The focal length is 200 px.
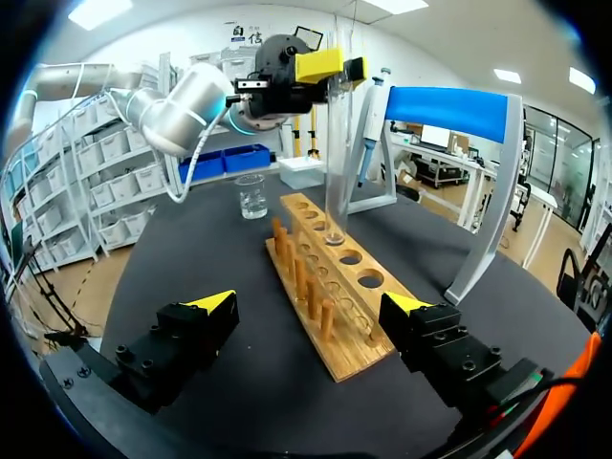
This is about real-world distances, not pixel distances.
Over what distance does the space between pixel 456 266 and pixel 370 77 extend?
3.028 metres

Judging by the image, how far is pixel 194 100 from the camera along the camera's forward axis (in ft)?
0.703

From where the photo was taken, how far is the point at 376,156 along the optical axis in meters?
2.745

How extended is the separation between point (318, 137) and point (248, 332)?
2.516 meters

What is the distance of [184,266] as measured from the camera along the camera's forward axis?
28.6cm

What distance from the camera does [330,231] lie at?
194mm

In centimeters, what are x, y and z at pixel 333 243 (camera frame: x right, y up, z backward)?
(2.2, -1.9, -19.3)

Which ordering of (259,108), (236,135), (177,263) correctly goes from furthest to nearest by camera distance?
1. (236,135)
2. (177,263)
3. (259,108)

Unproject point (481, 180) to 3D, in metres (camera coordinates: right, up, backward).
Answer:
(1.427, 0.358, -1.197)

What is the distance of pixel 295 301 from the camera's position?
0.218 m

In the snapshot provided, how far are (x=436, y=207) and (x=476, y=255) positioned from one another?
8.149ft

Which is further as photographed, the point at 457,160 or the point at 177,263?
the point at 457,160

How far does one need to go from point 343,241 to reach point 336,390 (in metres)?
0.146

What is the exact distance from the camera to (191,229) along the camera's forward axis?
0.394 meters

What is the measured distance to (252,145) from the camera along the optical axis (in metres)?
2.067

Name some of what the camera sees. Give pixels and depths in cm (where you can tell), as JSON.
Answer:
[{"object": "white box", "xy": [304, 172], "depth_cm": 55.8}, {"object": "wooden rack", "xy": [330, 288], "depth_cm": 23.0}, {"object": "pipette", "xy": [375, 106], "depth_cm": 28.6}, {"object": "blue-topped stand", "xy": [448, 110], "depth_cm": 19.5}, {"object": "clear test tube", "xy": [336, 163]}, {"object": "glass beaker", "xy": [250, 196]}]

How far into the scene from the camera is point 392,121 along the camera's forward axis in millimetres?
2083

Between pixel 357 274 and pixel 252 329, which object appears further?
pixel 252 329
